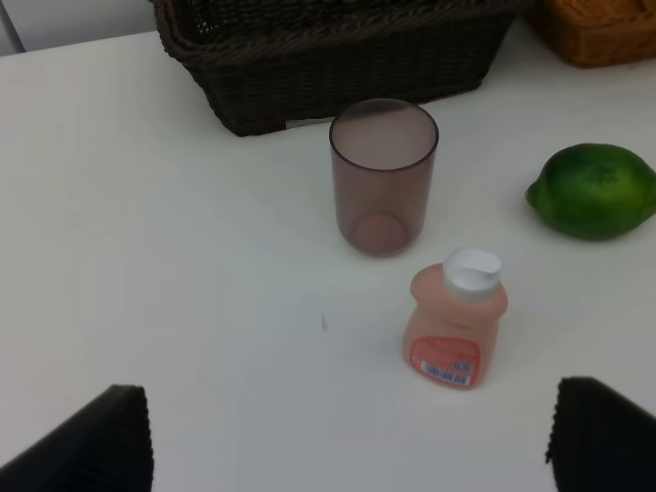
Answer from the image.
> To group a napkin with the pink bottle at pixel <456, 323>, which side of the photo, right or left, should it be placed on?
right
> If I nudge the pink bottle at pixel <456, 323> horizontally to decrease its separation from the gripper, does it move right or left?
left
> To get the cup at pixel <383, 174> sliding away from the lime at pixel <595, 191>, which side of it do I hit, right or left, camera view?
right
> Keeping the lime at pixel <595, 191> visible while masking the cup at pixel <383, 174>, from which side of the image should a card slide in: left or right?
left
